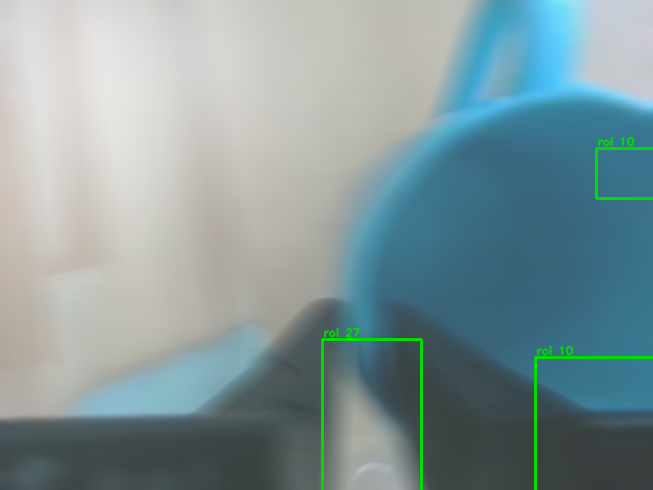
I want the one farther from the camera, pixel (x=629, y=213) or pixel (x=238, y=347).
pixel (x=238, y=347)
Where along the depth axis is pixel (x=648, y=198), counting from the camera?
approx. 4.5 inches
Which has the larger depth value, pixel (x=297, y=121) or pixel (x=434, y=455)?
pixel (x=297, y=121)
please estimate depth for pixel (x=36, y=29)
approx. 10.9 inches
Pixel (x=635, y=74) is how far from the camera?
approx. 9.5 inches
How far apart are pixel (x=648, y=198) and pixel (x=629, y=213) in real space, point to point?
approx. 0.3 inches
